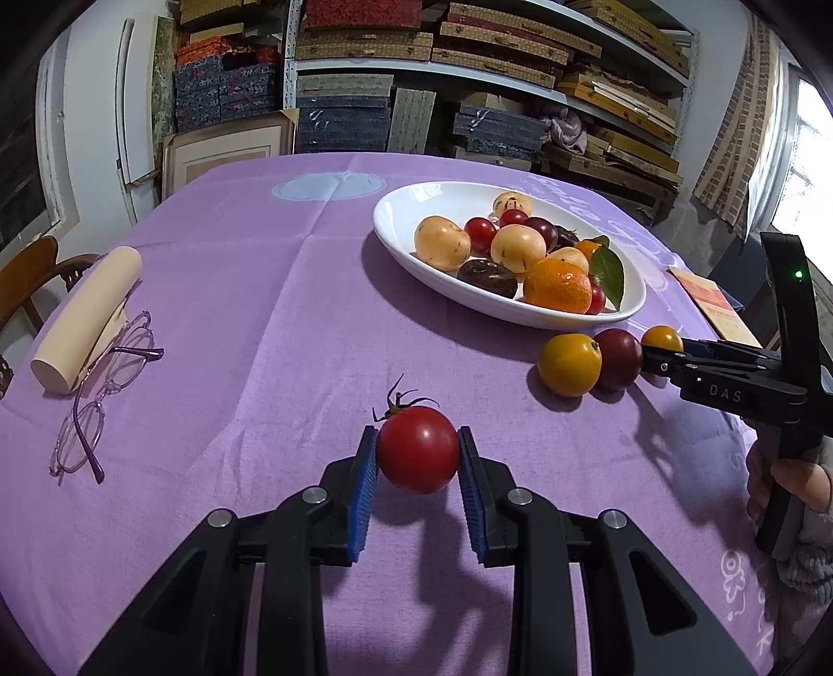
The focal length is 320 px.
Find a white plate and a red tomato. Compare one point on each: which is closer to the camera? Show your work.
White plate: at (397, 215), depth: about 27.6 cm
Red tomato: at (417, 446), depth: about 10.0 cm
Depths: 10.0 < 27.6
Closer: red tomato
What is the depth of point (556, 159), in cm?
115.4
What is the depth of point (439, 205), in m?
0.320
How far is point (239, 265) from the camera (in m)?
0.240
